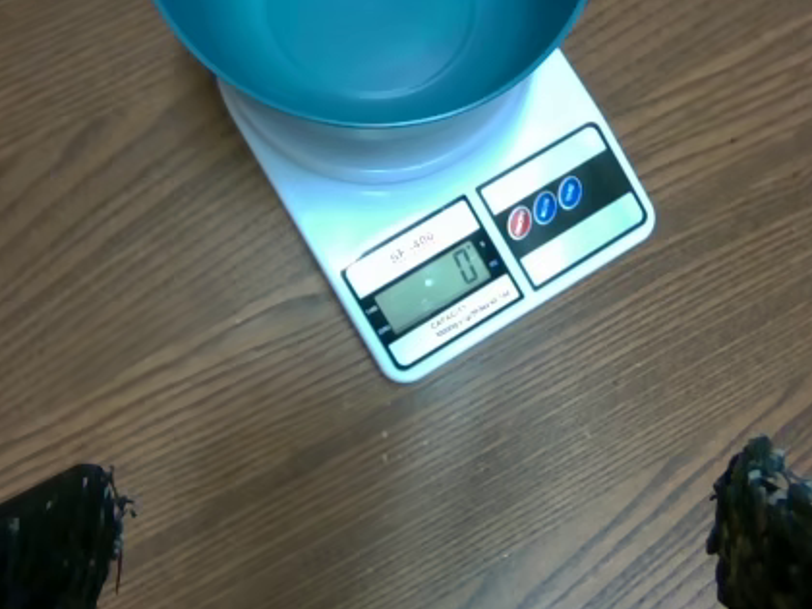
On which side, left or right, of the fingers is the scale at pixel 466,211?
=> Right
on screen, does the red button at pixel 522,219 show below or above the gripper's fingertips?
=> Above
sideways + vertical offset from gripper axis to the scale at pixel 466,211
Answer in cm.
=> Right by 2.0cm / down by 2.7cm
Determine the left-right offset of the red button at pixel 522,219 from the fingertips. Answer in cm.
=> Right by 4.7cm
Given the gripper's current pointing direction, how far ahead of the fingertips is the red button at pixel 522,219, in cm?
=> 20.6cm
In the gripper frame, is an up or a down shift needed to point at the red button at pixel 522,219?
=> Down
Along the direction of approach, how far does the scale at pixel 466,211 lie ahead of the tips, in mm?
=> 204mm
